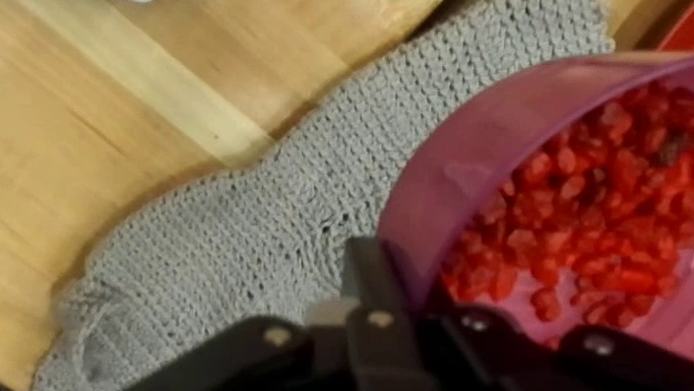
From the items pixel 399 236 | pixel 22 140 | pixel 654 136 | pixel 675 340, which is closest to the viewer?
pixel 399 236

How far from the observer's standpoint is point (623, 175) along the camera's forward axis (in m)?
0.20

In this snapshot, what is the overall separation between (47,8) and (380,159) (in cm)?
18.1

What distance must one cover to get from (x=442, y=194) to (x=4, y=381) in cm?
33.5

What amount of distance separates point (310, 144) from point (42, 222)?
14.6 cm

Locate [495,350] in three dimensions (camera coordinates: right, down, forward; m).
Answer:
(0.023, 0.024, 0.117)

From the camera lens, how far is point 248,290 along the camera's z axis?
39.0 cm

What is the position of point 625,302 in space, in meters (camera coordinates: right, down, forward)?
(0.078, 0.030, 0.217)

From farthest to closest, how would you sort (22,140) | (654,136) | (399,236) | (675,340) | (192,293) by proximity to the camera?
1. (192,293)
2. (22,140)
3. (675,340)
4. (654,136)
5. (399,236)

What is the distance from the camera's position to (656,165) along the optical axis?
7.96 inches

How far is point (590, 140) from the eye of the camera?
19.5 centimetres

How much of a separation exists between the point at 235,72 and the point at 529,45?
0.482ft

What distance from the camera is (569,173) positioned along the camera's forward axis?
197 millimetres

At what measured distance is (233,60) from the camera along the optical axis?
0.36 m

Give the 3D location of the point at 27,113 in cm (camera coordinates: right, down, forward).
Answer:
(-15.8, -4.1, 34.1)

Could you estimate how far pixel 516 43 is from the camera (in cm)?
37.2

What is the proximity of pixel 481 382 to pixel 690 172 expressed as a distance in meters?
0.13

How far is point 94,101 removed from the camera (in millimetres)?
348

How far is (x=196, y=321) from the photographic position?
1.287 ft

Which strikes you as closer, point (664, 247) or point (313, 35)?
point (664, 247)

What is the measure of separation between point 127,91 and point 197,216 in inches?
2.89

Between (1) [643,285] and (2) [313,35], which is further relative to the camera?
(2) [313,35]

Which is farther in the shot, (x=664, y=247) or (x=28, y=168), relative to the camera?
(x=28, y=168)
